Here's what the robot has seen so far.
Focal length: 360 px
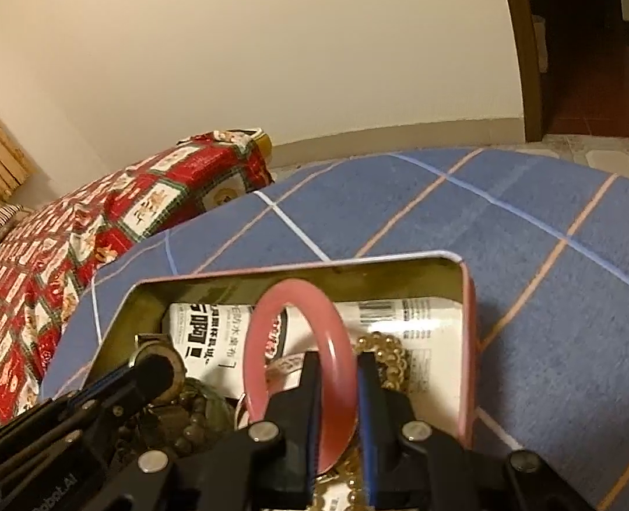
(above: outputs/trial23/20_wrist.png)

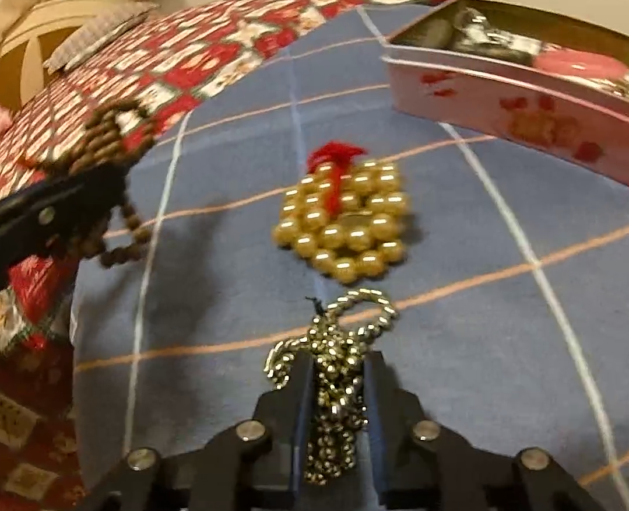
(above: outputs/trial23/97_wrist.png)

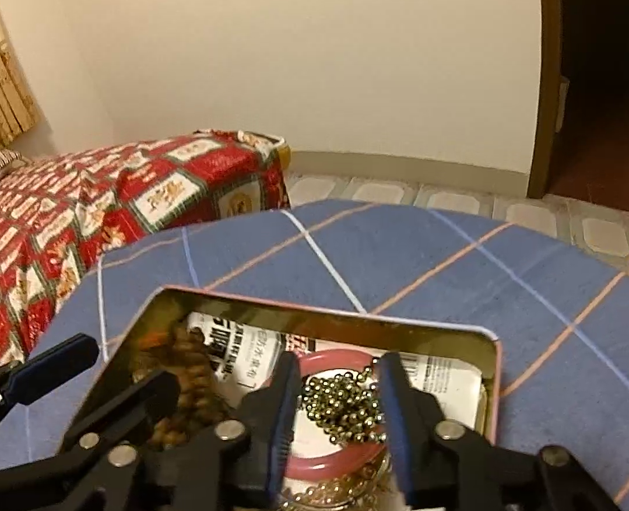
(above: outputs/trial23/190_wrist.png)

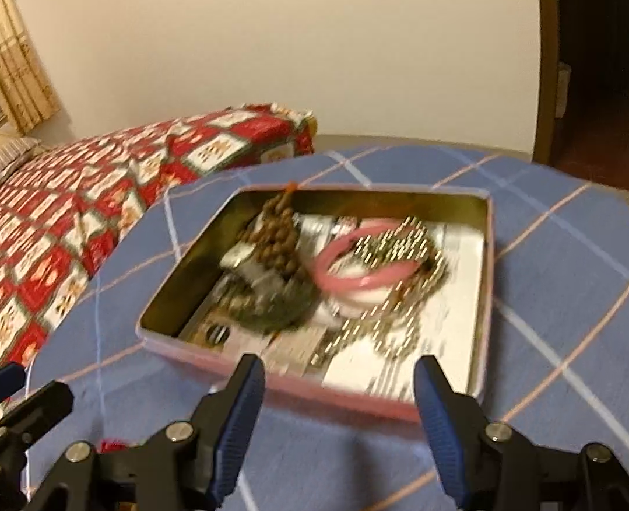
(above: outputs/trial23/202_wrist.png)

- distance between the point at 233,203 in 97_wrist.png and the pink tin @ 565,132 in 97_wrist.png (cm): 18.9
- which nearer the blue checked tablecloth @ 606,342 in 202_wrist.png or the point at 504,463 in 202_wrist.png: point at 504,463 in 202_wrist.png
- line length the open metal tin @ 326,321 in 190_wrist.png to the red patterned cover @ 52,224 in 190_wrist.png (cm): 49.6
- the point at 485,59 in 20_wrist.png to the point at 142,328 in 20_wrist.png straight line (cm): 121.9
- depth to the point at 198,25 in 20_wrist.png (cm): 114.0
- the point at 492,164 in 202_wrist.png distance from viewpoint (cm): 29.4
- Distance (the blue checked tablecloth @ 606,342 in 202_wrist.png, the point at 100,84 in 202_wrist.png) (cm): 262.5
